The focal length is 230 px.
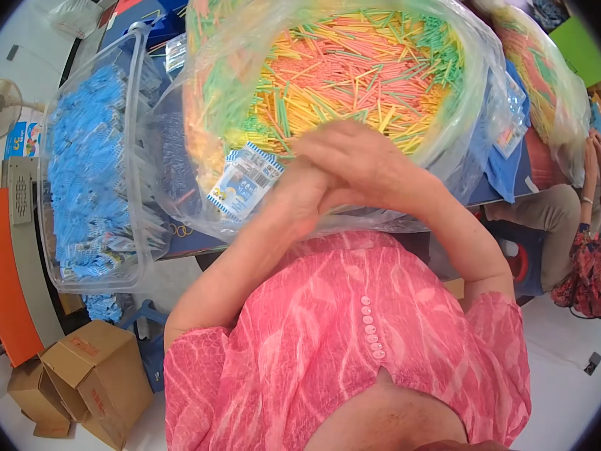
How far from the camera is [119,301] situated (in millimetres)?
899

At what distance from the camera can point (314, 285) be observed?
25.6cm

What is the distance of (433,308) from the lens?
21.7cm

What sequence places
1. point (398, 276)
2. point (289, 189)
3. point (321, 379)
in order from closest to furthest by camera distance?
point (321, 379), point (289, 189), point (398, 276)

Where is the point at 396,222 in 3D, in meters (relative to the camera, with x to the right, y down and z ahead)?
(0.146, -0.004, 0.331)

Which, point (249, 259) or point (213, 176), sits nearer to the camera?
point (249, 259)

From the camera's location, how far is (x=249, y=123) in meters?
0.316

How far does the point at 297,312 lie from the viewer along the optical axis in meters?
0.225

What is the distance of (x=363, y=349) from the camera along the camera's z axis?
0.189 metres

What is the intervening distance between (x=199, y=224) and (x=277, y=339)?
0.662ft

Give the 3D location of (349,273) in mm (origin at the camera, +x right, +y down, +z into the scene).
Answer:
(57, 56, 261)

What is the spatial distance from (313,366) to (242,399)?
0.069 meters

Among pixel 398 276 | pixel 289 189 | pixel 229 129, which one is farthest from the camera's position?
pixel 229 129

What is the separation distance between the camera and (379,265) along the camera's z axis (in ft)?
0.932

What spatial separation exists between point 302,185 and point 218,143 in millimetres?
165

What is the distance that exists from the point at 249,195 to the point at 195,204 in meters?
0.097

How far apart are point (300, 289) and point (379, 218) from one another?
16.7cm

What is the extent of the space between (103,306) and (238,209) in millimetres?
1206

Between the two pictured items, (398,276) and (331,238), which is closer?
(398,276)

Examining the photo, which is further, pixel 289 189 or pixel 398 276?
pixel 398 276

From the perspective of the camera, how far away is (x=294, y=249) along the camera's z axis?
31.7cm

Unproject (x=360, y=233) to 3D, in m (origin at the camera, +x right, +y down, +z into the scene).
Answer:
(0.087, 0.012, 0.329)

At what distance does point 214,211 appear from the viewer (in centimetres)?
35.5
